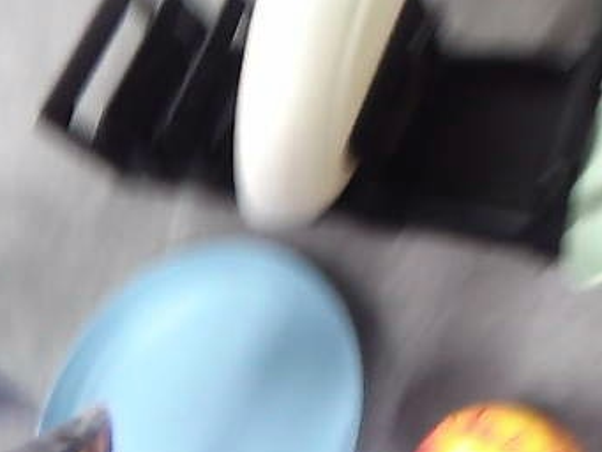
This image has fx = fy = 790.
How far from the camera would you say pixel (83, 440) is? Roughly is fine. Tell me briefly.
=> The range from the camera to pixel (83, 440) is 12 cm.
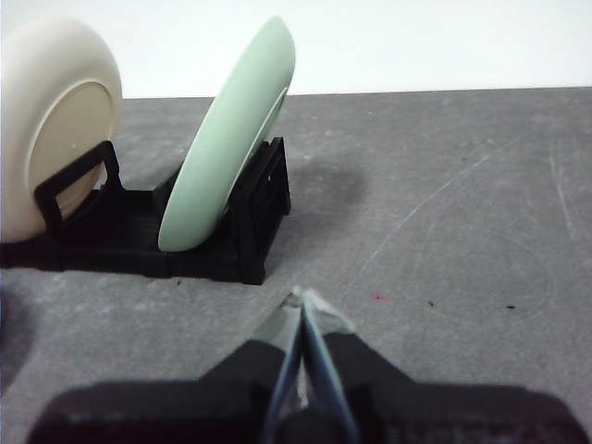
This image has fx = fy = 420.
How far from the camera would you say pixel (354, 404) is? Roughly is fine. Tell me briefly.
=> The range from the camera to pixel (354, 404) is 7 cm.
